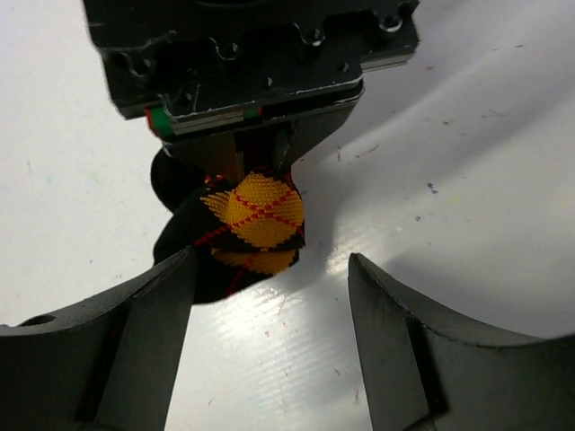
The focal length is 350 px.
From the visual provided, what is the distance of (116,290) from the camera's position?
9.7 centimetres

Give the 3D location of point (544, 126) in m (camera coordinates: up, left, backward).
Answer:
(0.041, -0.116, -0.156)

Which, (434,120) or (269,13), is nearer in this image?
(269,13)

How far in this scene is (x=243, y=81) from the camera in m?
0.09

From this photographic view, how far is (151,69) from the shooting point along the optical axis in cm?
7.9

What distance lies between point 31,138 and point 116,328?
0.32m

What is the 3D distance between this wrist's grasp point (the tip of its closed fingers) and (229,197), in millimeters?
34

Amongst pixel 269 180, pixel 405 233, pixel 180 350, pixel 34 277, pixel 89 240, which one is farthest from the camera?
pixel 34 277

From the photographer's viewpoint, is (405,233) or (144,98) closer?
(144,98)

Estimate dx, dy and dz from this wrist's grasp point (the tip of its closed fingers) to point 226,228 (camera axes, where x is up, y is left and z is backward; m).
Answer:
(0.013, 0.020, -0.006)

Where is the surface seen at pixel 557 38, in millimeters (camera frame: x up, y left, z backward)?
(82, -123, -159)

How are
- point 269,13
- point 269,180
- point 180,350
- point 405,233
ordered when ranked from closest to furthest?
point 269,13 → point 180,350 → point 269,180 → point 405,233

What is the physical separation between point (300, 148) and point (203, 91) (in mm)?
55

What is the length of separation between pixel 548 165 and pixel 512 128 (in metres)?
0.02

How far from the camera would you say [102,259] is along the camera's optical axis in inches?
10.16

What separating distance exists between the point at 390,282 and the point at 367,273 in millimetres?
10

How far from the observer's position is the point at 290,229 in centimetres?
15.9

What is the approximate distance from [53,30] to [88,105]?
0.11 meters

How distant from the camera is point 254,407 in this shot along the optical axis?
0.633 feet

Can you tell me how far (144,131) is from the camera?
0.26 m

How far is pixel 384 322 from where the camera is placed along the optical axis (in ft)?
0.30

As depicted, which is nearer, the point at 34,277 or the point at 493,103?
the point at 493,103

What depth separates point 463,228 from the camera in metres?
0.16

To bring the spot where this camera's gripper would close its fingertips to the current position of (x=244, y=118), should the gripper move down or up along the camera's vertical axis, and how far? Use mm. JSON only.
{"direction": "up", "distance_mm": 45}

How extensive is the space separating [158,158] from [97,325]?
142 millimetres

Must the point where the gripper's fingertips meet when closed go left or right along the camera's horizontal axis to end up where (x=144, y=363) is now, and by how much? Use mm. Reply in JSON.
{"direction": "left", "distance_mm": 33}

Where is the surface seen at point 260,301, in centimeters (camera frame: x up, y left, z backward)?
(-4.8, 1.4, -20.1)
